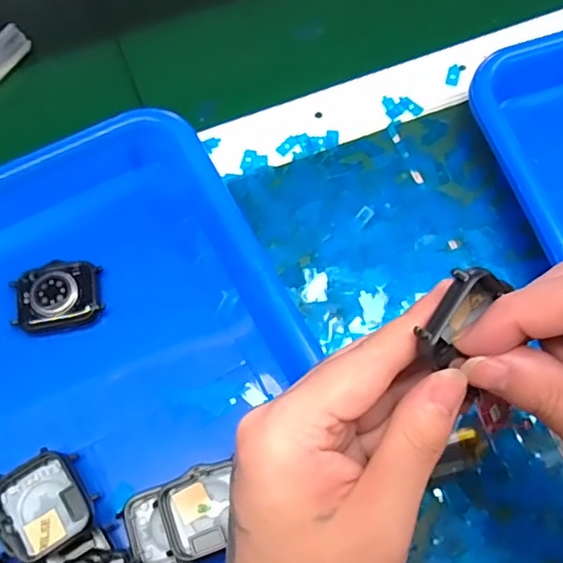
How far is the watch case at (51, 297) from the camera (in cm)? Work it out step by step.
Opposite edges: (15, 299), (101, 299)
True span: about 4.6 cm
Span in pixels = 101 - 15 = 86 px
Focal length: about 570 px
Distance = focal length * true span / span in pixels = 570 * 4.6 / 86 = 30.5 cm
